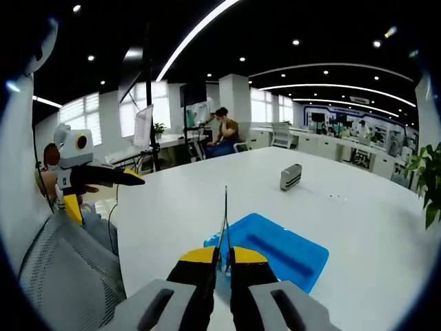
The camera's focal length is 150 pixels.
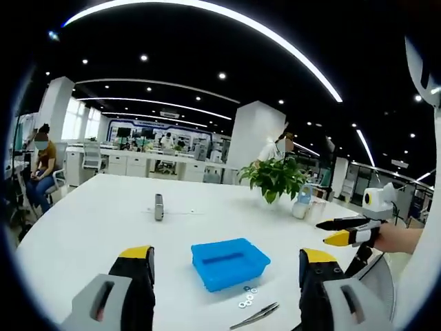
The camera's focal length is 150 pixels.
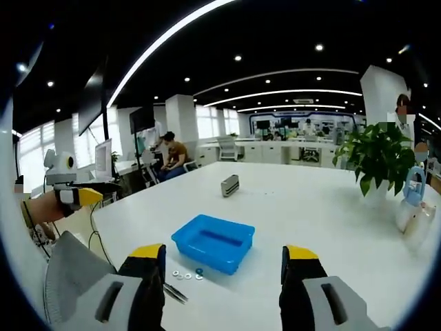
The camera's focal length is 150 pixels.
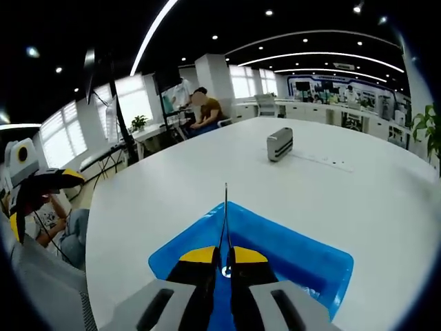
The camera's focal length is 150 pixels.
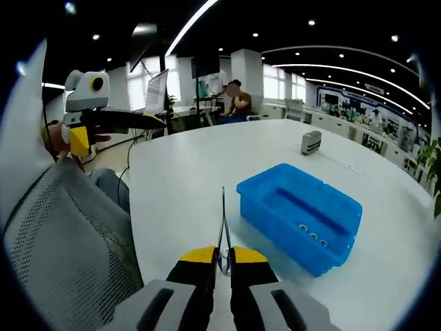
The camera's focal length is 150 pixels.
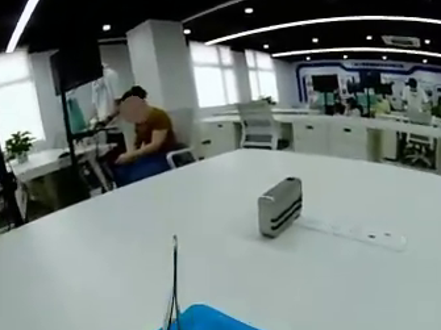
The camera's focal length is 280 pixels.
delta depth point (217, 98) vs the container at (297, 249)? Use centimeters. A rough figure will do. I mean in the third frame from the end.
336 centimeters

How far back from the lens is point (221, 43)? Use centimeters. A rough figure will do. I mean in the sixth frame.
588 centimeters

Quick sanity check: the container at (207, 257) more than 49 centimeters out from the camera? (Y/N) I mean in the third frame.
N

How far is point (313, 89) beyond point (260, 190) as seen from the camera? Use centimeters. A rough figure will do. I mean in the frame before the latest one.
506 centimeters

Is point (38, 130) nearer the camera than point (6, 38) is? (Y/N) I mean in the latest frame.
N

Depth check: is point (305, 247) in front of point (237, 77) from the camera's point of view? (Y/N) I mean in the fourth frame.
Y

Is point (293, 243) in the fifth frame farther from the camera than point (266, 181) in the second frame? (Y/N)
N

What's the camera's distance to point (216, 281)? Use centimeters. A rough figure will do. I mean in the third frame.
23 centimeters

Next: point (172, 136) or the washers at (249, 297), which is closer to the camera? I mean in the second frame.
the washers at (249, 297)

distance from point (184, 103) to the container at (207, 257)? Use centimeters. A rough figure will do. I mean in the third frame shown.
437 centimeters

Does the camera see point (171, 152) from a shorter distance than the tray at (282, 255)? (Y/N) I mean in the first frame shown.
N

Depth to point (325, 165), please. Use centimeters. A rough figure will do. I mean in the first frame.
69 centimeters

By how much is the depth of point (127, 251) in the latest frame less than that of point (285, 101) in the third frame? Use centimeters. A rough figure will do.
464 centimeters

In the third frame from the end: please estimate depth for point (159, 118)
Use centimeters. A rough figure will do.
386 centimeters

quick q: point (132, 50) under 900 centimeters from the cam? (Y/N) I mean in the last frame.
Y

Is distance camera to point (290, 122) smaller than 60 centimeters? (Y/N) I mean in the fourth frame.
N

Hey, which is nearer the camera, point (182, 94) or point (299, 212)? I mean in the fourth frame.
point (299, 212)

